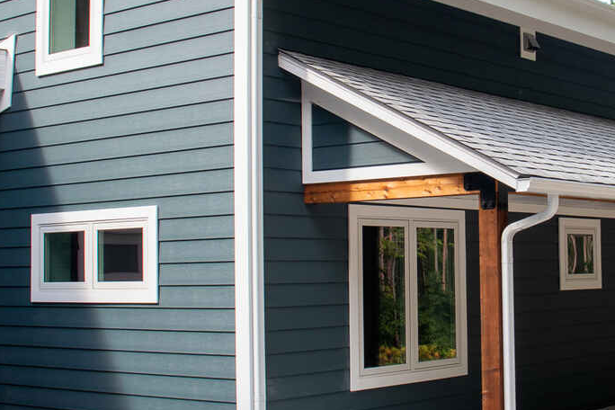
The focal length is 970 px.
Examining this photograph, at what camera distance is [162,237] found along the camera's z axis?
7.45 meters

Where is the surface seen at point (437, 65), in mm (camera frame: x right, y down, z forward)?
(1139, -1230, 8445)

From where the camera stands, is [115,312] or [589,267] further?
[589,267]

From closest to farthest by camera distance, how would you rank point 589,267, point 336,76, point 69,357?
point 336,76
point 69,357
point 589,267

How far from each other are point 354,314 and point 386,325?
0.39 metres

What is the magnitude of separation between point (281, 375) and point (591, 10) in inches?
205

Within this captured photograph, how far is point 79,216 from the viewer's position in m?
8.13

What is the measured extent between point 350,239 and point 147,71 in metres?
2.02

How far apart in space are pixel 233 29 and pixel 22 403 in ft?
12.4

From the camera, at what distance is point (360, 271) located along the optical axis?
7.44 metres

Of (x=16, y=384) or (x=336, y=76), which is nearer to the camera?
(x=336, y=76)

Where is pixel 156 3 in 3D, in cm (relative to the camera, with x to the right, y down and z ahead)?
(-113, -155, 764)

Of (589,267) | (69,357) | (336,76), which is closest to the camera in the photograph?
(336,76)

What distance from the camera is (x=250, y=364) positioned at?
6.71m

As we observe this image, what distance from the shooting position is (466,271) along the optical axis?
27.8ft

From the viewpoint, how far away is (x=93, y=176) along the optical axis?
8102 mm

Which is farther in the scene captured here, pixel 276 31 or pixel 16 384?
pixel 16 384

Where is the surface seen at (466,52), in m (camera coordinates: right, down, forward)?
(1.45, -1.39, 8.74)

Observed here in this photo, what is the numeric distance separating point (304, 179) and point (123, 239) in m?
1.62

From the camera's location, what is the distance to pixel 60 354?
8.24m

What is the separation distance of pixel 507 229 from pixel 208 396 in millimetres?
2448

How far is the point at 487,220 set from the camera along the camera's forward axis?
6.13 m

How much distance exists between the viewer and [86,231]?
8.12 metres
